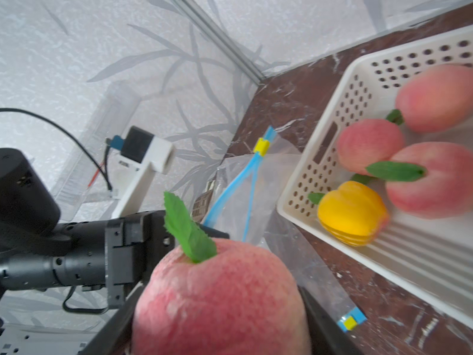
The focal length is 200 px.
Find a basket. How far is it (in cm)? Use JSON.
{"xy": [445, 258], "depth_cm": 21.3}
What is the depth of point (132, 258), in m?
0.16
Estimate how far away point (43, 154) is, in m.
0.54
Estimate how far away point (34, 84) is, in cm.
50.7
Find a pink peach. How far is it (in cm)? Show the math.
Pixel: (441, 195)
Edges: (434, 142), (434, 218)
Size in pixels = 218 − 142 = 76 px
Actual size ≈ 7.2 cm
Distance from the camera = focal length × actual size ÷ size in pixels = 200 × 7.2 ÷ 76 = 18.9 cm
